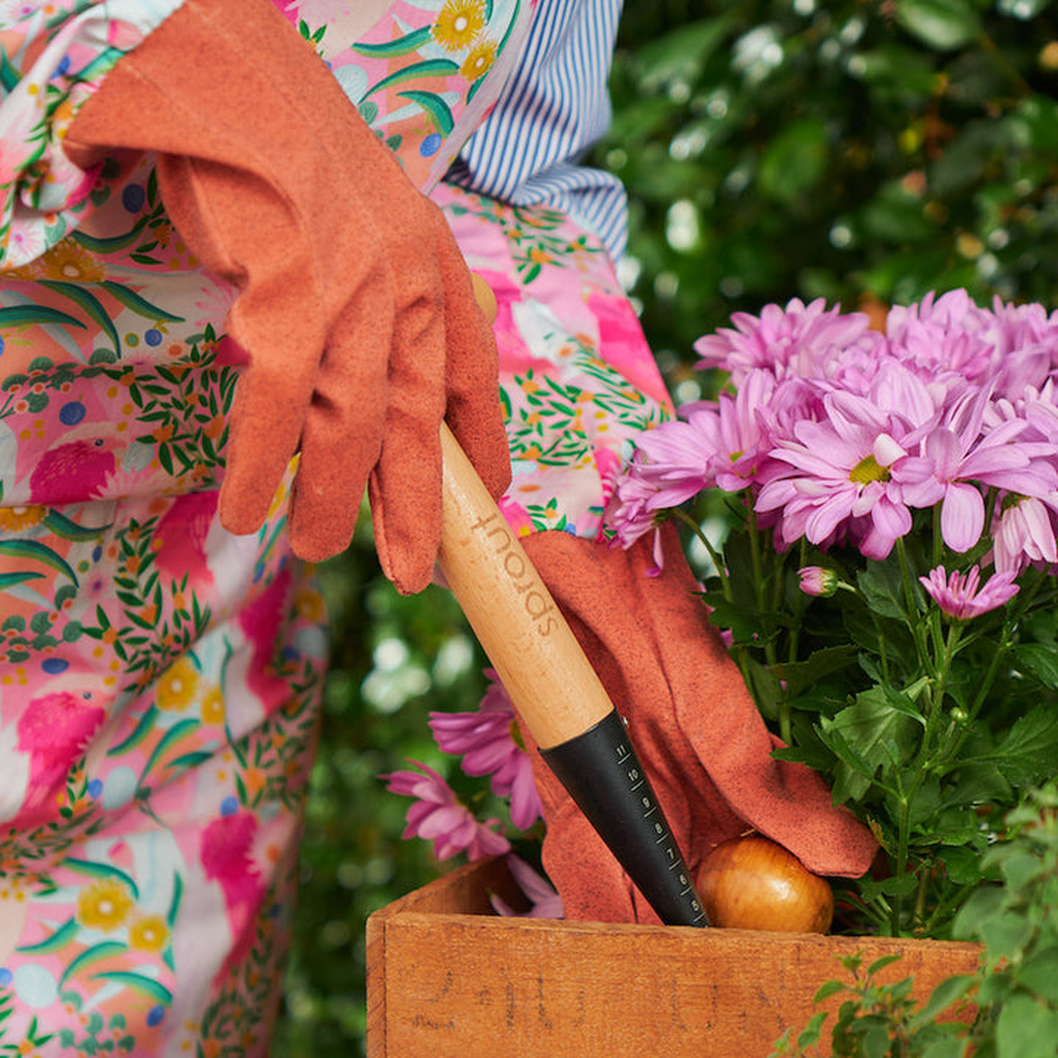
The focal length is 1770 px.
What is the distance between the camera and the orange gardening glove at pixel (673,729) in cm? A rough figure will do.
64 cm, roughly.
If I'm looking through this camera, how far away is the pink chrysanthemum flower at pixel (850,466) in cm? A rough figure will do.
It's about 58 cm away.
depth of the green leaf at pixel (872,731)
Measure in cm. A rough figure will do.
The green leaf at pixel (872,731) sits about 58 cm away.
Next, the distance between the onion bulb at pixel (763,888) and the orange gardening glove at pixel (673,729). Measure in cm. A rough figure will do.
Looks like 7 cm.
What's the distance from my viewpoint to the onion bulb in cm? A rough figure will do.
61 cm or so.
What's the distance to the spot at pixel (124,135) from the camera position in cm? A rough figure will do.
51 cm or so.
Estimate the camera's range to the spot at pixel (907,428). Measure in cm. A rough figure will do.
Maybe 58 cm.
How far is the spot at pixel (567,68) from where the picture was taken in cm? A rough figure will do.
Somewhere near 77 cm.
